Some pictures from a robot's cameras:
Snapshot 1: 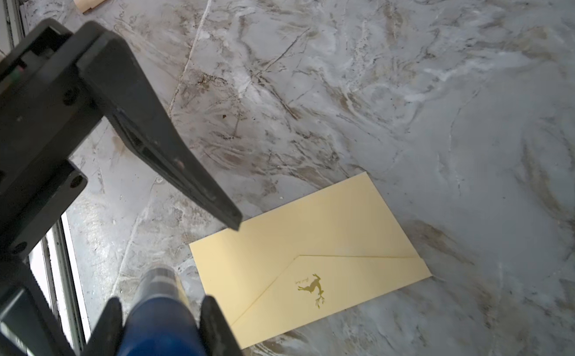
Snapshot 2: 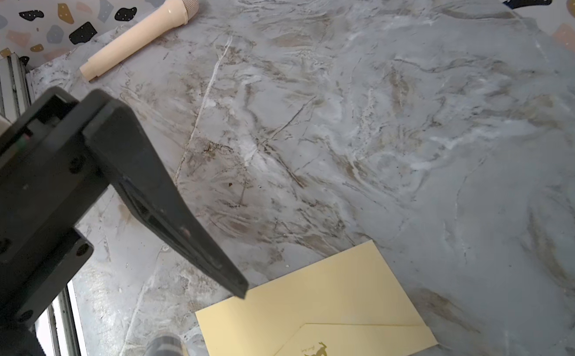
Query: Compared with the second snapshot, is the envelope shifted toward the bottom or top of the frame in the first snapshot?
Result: Top.
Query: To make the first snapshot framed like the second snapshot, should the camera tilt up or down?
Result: Up.
